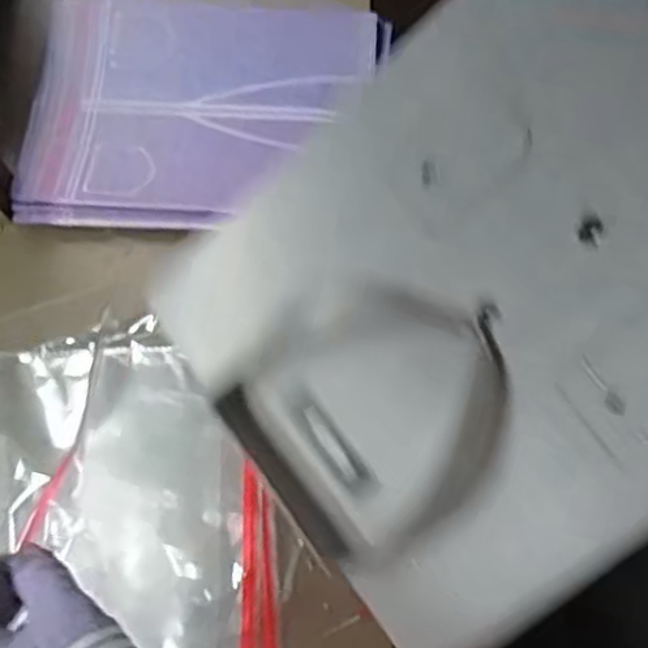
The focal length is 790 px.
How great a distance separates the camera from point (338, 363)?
0.452 metres

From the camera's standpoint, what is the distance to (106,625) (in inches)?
15.10

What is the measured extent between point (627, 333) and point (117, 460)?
39.7 centimetres

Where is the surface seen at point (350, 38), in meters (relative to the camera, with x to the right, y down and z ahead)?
(0.028, -0.255, 0.739)

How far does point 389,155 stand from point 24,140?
41.6 cm

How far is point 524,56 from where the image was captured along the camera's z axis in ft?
1.363

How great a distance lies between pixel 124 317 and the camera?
0.670 m

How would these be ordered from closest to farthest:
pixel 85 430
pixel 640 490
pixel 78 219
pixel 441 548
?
pixel 640 490 < pixel 441 548 < pixel 85 430 < pixel 78 219

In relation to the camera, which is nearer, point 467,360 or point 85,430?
point 467,360

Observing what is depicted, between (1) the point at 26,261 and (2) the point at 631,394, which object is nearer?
(2) the point at 631,394

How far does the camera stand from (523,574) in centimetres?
40.4

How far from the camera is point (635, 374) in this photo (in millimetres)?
392

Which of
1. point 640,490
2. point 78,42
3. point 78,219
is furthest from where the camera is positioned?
point 78,42

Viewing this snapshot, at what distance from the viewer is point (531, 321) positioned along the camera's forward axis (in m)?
0.417

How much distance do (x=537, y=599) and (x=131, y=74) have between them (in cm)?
58.4

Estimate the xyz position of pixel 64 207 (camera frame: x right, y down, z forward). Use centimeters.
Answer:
(-20.6, -9.2, 68.8)

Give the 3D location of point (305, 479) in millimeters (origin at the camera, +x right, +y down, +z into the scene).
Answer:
(-9, 90, 452)

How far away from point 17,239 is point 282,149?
23.2 centimetres

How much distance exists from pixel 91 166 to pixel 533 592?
1.672 feet

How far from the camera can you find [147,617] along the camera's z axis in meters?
0.579

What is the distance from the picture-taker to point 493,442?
42.4 cm

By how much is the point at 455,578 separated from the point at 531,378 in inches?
4.59
